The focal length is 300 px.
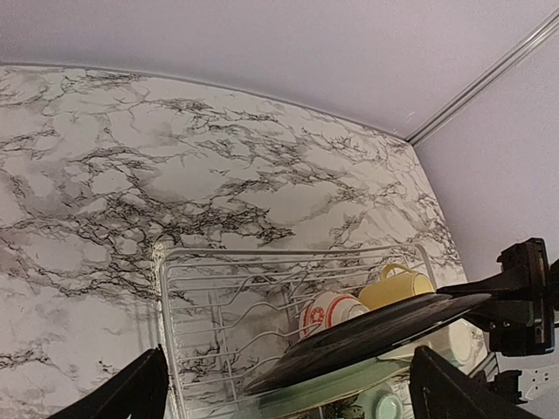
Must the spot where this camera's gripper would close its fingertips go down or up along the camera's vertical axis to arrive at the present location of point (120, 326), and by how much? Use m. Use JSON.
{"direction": "down", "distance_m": 0.073}

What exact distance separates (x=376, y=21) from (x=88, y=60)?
0.570 metres

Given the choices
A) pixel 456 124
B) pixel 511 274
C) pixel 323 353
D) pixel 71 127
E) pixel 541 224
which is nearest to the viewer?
pixel 323 353

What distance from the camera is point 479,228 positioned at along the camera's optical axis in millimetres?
721

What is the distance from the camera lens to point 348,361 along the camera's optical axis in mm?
127

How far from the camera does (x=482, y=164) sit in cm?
71.9

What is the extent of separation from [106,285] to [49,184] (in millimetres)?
161

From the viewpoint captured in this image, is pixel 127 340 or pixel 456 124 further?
pixel 456 124

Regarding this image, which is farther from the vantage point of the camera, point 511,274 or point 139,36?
point 139,36

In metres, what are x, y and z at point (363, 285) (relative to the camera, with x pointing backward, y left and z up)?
(-0.501, -0.139, -0.124)

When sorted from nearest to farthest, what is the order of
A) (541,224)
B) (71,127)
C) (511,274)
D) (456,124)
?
(511,274) < (71,127) < (541,224) < (456,124)

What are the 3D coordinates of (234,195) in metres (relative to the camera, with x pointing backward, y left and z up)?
(-0.451, 0.078, 0.031)

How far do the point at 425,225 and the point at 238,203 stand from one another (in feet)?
1.676

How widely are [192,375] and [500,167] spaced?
86.6 cm

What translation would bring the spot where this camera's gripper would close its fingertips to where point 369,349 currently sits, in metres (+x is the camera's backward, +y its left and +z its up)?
(-0.034, -0.039, -0.011)

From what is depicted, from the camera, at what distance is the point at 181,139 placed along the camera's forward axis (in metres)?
0.447

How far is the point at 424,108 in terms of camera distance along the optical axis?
78.5 cm

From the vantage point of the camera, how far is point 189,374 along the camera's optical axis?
0.298m

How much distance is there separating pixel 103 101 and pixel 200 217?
0.865 feet

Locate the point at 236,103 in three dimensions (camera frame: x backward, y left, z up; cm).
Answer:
(-55.3, 9.7, 22.2)

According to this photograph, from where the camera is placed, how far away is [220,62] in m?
0.519

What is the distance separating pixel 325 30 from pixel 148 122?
1.238 ft

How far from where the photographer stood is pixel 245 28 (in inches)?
18.24

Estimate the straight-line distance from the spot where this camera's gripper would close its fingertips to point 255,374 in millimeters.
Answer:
288

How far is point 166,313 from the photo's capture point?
1.049ft

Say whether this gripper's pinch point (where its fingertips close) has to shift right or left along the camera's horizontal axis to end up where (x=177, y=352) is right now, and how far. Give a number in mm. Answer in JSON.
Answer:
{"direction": "left", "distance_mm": 127}
